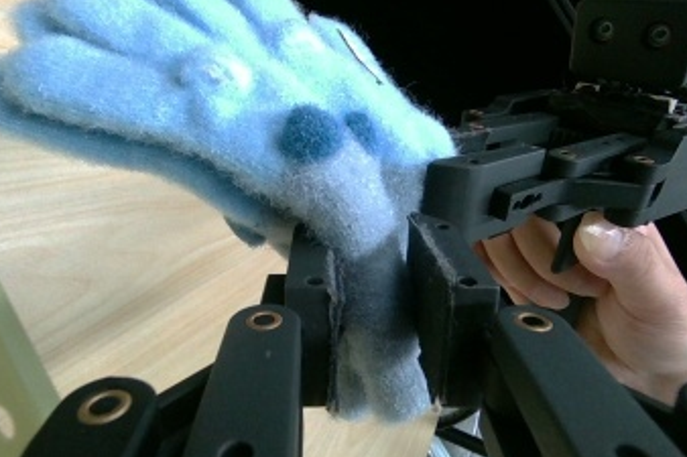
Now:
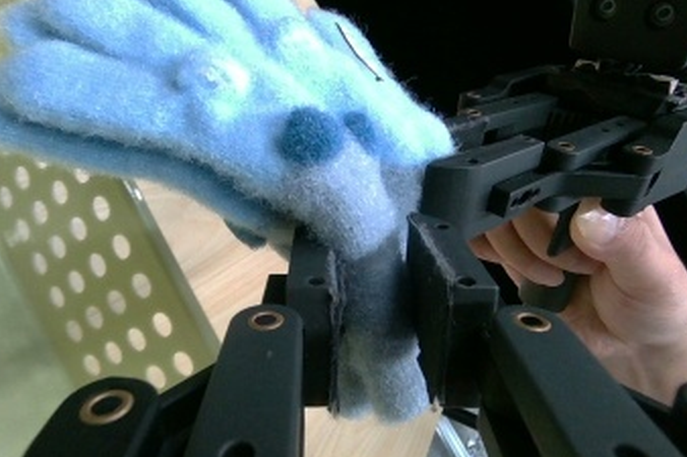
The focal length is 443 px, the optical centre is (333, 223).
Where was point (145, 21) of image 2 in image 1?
moved
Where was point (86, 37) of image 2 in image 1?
moved
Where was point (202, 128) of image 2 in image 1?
moved
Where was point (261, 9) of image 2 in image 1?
moved
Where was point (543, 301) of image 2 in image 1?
hidden
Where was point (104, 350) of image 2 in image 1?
out of view
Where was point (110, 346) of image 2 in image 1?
out of view
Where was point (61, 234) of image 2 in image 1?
out of view
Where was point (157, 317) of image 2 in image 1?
out of view
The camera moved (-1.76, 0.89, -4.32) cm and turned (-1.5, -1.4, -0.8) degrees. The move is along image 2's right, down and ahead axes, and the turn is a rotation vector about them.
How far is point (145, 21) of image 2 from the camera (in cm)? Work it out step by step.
Match in image 1: it moved, so can't triangulate
Depth by eye ≈ 8.5 cm
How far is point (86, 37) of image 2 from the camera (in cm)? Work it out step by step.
Match in image 1: it moved, so can't triangulate
Depth by eye ≈ 8.3 cm
